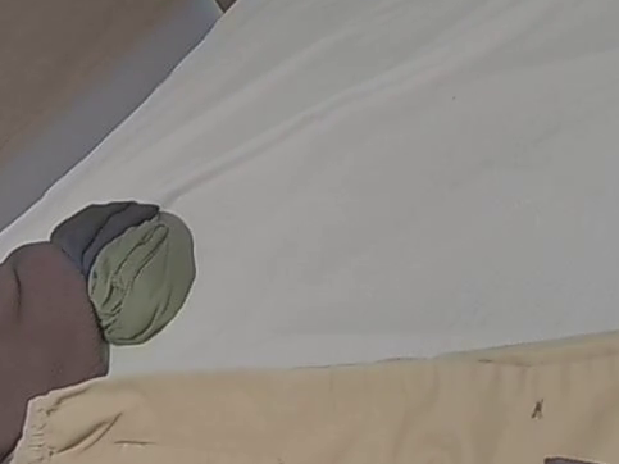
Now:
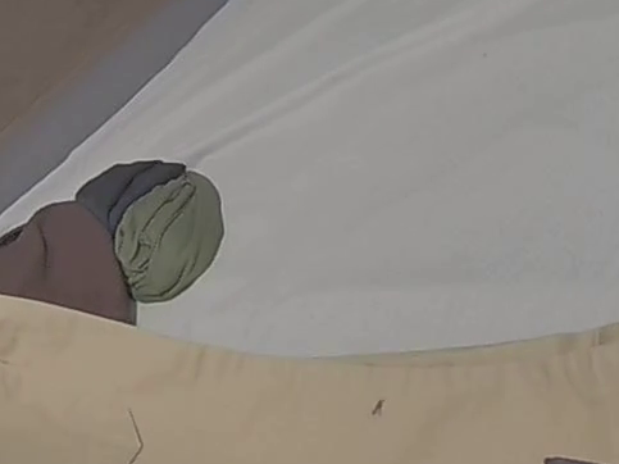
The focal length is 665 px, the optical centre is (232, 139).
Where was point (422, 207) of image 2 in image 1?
[390, 250]
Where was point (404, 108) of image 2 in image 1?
[375, 149]
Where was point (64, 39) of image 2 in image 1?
[42, 75]
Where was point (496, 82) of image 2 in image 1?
[465, 124]
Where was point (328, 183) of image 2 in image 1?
[300, 226]
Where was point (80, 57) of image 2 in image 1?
[57, 93]
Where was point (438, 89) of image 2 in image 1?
[409, 130]
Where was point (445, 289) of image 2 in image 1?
[412, 334]
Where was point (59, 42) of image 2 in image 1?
[37, 79]
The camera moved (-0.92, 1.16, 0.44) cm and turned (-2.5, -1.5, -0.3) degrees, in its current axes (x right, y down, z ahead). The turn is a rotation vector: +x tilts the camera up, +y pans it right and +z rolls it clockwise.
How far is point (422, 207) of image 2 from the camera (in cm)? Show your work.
Match in image 1: (390, 250)
Lens distortion: small
With the camera's turn undone = (390, 250) rotated by (2.5, 1.5, 0.3) degrees = (407, 222)
Disparity in x = 407 - 422 = -15 px
Pixels from centre = 407 - 232 = 175 px
Depth = (focal length × move right - pixels from centre × move ahead) / disparity = (665 × (-0.92) - 175 × 0.44) / (-15) = (-611.8 - 77) / (-15) = -688.8 / (-15) = 45.9 cm
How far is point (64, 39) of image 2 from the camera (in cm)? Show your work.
Match in image 1: (42, 75)
Lens distortion: small
With the camera's turn undone = (42, 75) rotated by (2.5, 1.5, 0.3) degrees = (60, 45)
Disparity in y = 45 - 39 = 6 px, too small to triangulate
Estimated depth ≈ 119.5 cm
